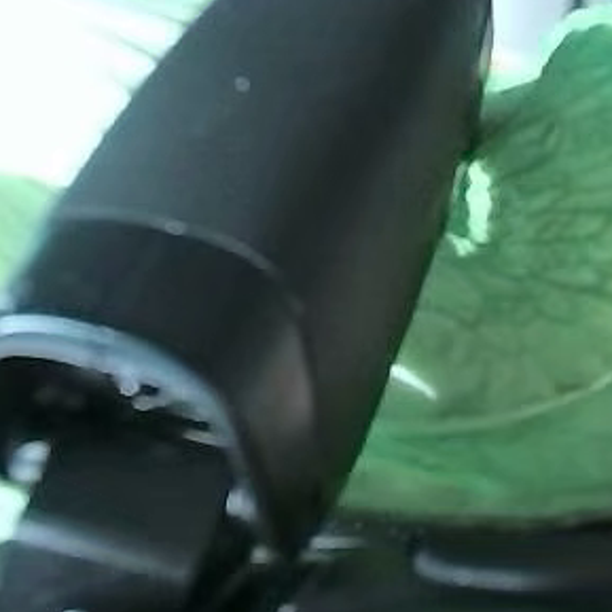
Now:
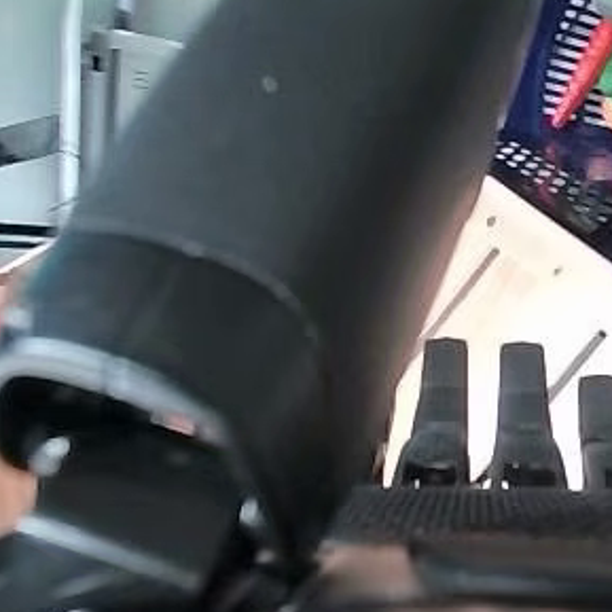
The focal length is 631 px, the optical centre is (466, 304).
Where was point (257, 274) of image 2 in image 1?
on the gripper
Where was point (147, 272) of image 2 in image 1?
on the gripper
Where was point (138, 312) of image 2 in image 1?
on the gripper
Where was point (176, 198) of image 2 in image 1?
on the gripper
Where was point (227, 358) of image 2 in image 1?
on the gripper
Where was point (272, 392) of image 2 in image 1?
on the gripper
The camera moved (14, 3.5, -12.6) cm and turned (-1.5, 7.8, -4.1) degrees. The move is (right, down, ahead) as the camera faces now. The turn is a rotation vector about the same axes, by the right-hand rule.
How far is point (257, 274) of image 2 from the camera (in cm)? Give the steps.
In image 1: it moves with the camera, so can't triangulate
Estimated depth ≈ 5.4 cm
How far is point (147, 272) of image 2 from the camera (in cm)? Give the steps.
In image 1: it moves with the camera, so can't triangulate
Estimated depth ≈ 5.2 cm
